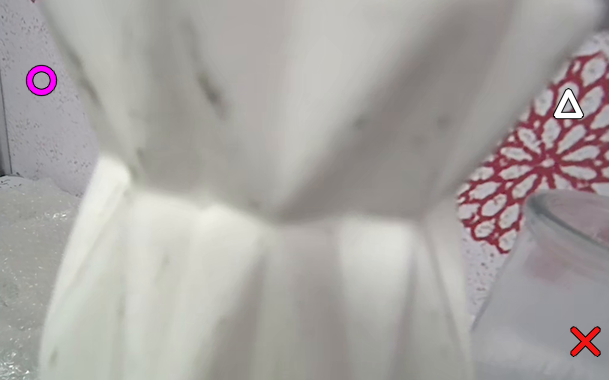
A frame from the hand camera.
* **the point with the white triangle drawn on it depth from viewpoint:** 0.382 m
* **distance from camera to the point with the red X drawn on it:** 0.111 m
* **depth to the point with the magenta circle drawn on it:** 0.563 m
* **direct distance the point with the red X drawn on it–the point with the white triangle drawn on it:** 0.323 m
